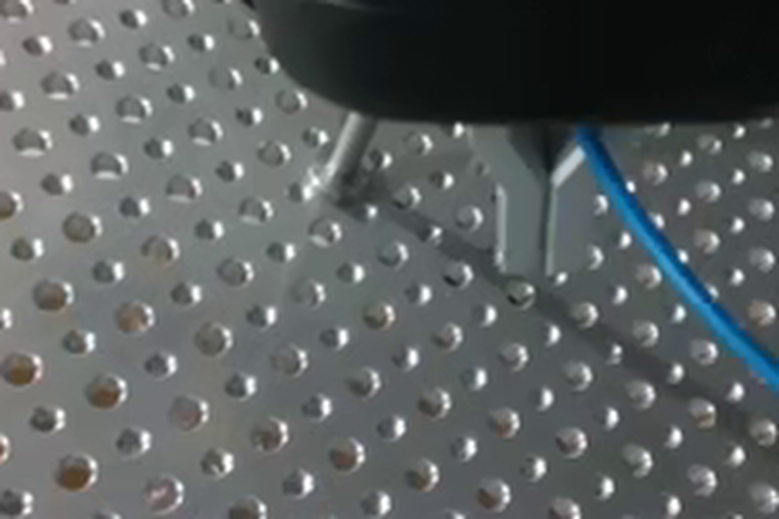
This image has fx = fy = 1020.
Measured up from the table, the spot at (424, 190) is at 0.000 m.
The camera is 0.252 m above the table.
